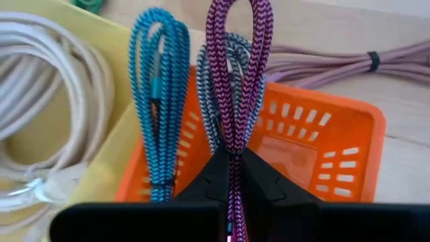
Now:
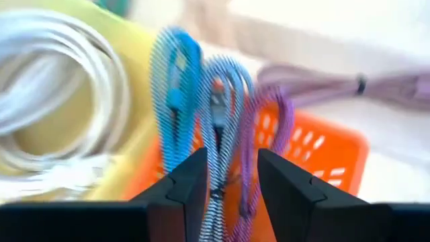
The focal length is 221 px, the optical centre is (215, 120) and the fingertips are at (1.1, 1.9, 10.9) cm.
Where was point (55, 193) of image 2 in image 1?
[37, 207]
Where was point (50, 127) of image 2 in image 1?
[37, 135]
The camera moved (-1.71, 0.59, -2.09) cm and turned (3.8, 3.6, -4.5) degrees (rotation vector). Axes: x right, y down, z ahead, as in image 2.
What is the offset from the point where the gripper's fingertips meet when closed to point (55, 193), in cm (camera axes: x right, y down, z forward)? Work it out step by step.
In image 1: (37, 207)
Lens distortion: small
Without the rotation = (37, 207) rotated by (-3.8, -3.6, 4.5) degrees = (0, 214)
Parallax in x = 0 - 55 = -55 px
Pixels from centre = 0 - 215 = -215 px
Depth = (focal length * move right - pixels from centre * move ahead) / parallax = (221 * (-1.71) - (-215) * (-2.09)) / (-55) = (-377.91 - 449.35) / (-55) = -827.26 / (-55) = 15.0 cm
Right of the camera = (x - centre x) * depth / focal length = (55 - 215) * 15.0 / 221 = -10.9 cm
Down from the camera = (y - centre y) * depth / focal length = (193 - 120) * 15.0 / 221 = 5.0 cm
Offset = (right, down, depth) - fingertips = (-10.9, 5.0, 15.0) - (1.1, 1.9, 10.9) = (-12.0, 3.1, 4.1) cm
Between the fingers? no
